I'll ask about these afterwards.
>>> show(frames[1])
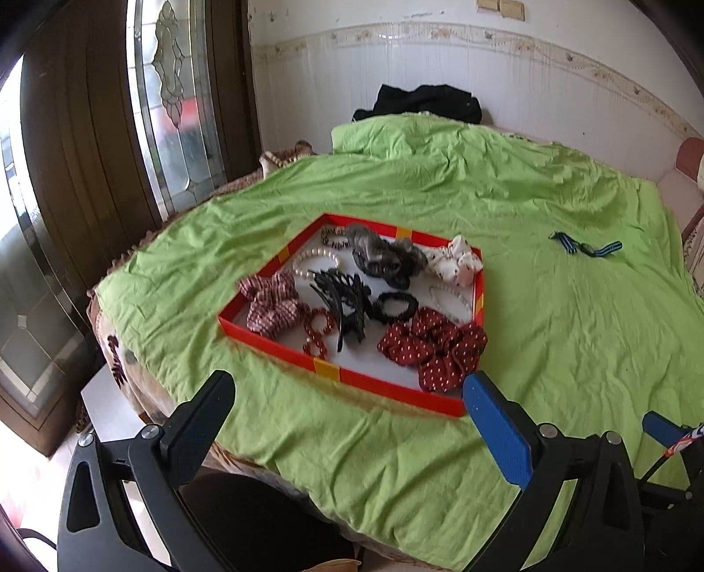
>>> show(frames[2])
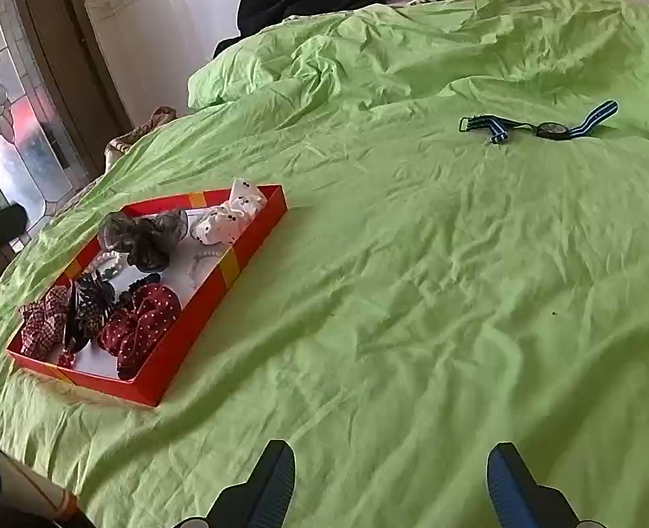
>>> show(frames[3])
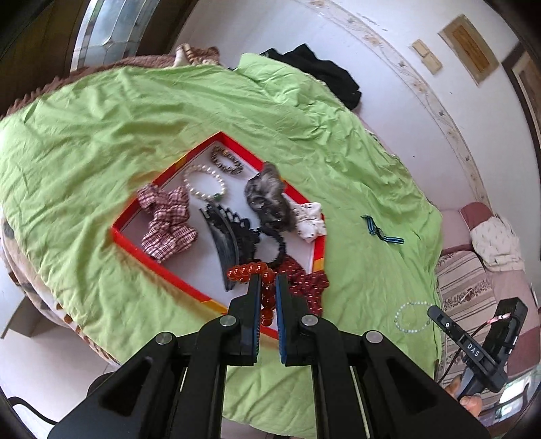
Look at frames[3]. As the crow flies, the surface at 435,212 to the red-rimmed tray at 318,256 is 0.734 m.
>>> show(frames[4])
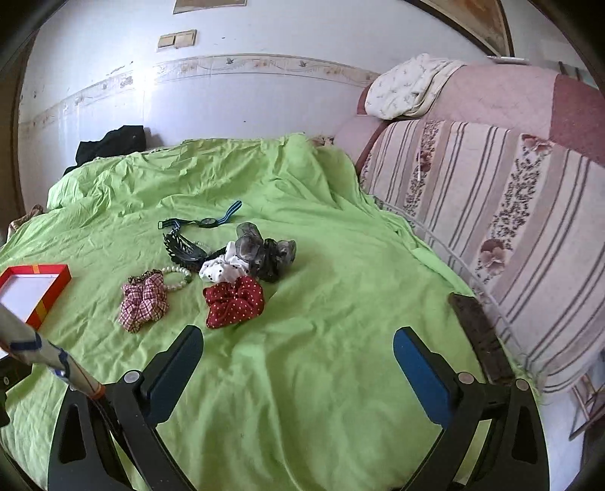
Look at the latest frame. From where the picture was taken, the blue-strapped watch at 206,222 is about 0.526 m away.
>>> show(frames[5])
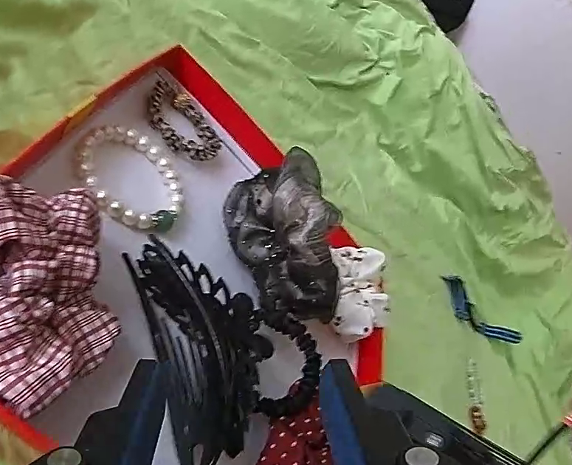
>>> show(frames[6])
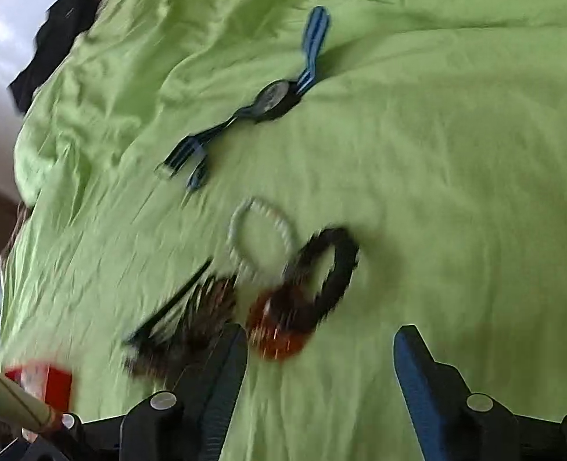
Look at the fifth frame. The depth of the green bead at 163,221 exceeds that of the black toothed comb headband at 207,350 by 0.048 m.
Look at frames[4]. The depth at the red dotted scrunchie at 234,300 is 0.261 m.
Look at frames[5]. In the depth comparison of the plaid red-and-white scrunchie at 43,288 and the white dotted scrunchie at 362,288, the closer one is the plaid red-and-white scrunchie.
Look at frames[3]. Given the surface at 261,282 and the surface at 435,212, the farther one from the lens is the surface at 435,212.
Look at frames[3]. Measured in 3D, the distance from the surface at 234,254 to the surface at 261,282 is 0.112 m.
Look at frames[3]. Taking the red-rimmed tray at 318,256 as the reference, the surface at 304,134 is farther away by 0.246 m.
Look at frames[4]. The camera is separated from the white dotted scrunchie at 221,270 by 0.309 m.
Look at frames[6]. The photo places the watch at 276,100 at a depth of 0.276 m.
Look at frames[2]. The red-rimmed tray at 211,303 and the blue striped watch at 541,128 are 0.448 m apart.
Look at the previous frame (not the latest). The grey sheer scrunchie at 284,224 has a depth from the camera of 0.243 m.
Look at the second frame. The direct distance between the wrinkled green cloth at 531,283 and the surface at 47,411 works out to 0.400 m.
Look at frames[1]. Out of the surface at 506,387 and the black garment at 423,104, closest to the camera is the surface at 506,387.
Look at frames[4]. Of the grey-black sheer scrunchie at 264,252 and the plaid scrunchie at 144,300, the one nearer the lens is the plaid scrunchie.
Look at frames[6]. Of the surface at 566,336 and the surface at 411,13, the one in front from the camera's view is the surface at 566,336.
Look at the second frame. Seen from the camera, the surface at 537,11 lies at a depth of 0.497 m.
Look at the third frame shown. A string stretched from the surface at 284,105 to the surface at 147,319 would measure 0.601 m.
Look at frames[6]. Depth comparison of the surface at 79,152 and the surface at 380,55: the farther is the surface at 79,152.
